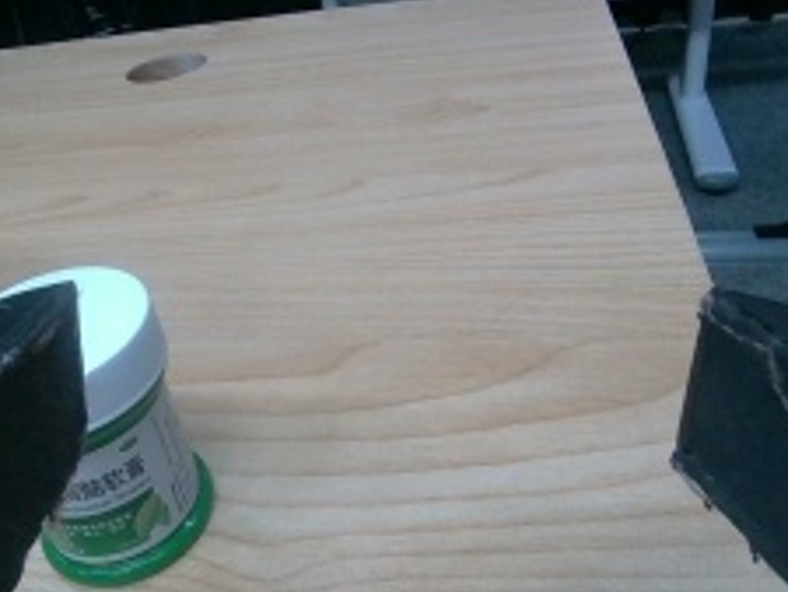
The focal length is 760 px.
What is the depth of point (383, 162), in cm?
29.7
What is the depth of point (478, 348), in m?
0.199
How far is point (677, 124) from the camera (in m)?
1.636
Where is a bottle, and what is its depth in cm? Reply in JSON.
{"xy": [131, 481], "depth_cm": 14.9}
